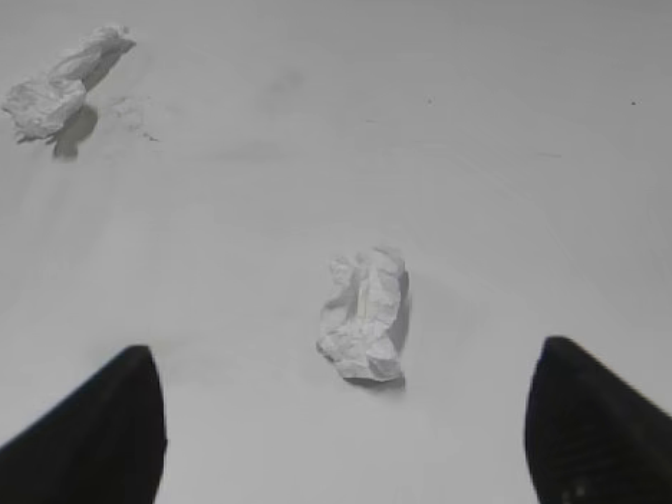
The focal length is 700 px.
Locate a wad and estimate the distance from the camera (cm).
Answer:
(365, 313), 37.4 cm

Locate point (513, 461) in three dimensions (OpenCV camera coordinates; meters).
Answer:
(0.083, 0.098, 0.328)

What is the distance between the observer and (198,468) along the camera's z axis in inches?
12.75

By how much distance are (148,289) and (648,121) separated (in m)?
0.346

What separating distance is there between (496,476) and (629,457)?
0.255 m

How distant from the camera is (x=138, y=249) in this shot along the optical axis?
15.78 inches

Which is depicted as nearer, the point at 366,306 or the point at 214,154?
the point at 366,306

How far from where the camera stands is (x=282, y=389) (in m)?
0.348

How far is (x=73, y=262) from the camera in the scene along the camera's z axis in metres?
0.394

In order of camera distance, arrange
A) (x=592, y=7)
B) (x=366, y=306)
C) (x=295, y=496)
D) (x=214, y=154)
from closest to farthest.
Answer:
(x=295, y=496), (x=366, y=306), (x=214, y=154), (x=592, y=7)

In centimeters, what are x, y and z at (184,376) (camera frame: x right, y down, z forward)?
(-7.5, 6.2, 35.2)

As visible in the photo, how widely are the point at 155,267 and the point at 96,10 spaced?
252 mm

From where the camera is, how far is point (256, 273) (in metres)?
0.392

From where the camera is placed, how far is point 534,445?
0.118 metres

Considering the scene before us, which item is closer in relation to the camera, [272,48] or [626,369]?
[626,369]

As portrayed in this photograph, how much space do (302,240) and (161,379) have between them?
4.39 inches

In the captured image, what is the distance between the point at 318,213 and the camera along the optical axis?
0.421 m

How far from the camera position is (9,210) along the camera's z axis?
0.415 m
